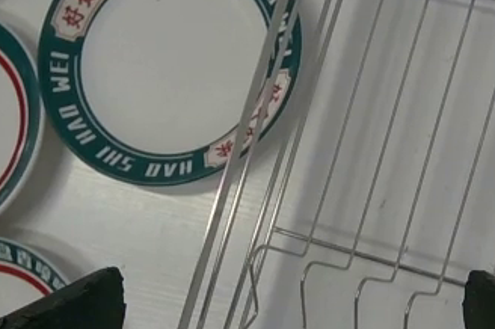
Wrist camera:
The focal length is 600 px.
[request] What's the lateral misalignment of the plate near x=157, y=23 relative to the jaws?
(1) 0.114 m left
(2) 0.114 m right
[reply] (1) 0.114 m left
[request] Along the approach vector, what's the offset from the TCP to the plate near x=157, y=23?
(1) 0.185 m
(2) 0.311 m
[reply] (2) 0.311 m
